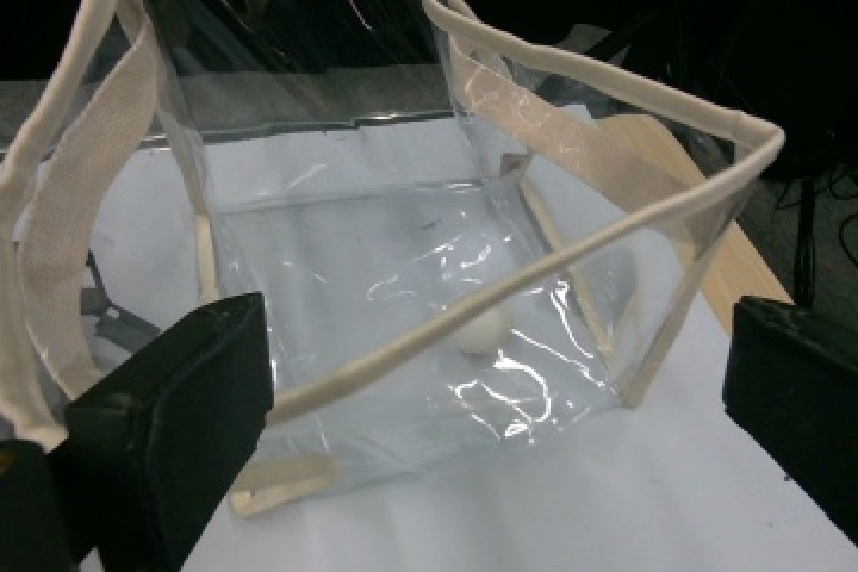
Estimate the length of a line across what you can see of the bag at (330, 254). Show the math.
True size: about 30.9 cm
Opposite edges: (22, 131), (648, 381)
Size in the image = sqrt((648 - 22)^2 + (381 - 131)^2) = 674 px
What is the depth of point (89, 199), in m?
0.197
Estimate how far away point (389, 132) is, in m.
0.427
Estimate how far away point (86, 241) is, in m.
0.200
